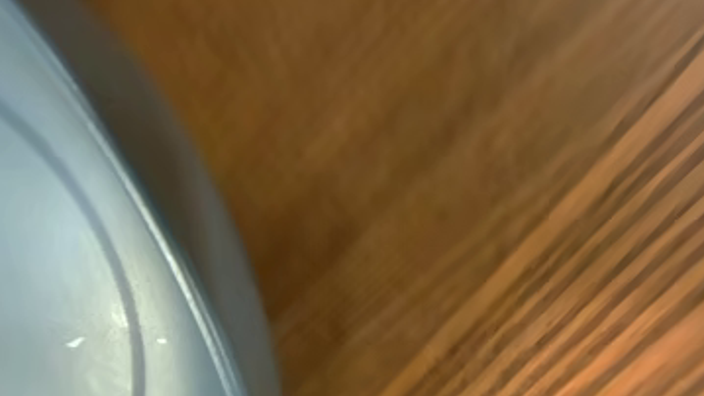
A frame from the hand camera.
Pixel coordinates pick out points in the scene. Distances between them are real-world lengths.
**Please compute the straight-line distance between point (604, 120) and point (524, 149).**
1.4 cm

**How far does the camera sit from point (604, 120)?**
11.6 cm

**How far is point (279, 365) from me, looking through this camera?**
13.7 cm

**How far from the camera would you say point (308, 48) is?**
11.9 cm

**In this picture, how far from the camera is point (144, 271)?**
11.9 cm

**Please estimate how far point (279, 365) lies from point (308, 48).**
6.7 cm

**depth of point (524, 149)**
11.9 cm

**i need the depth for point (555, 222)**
12.1 cm

